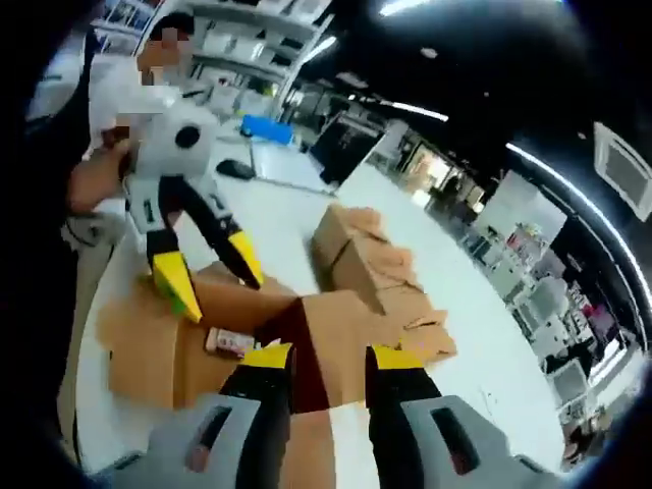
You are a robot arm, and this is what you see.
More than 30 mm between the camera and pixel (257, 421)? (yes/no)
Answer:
Yes.
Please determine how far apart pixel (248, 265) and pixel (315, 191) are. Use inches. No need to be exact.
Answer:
Somewhere around 14 in.
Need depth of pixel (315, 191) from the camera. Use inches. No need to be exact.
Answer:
19 in.
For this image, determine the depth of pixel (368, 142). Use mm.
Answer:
Depth: 513 mm.
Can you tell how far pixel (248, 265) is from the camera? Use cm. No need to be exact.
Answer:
Approximately 14 cm.
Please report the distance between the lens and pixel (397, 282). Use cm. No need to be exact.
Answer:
Its depth is about 22 cm.
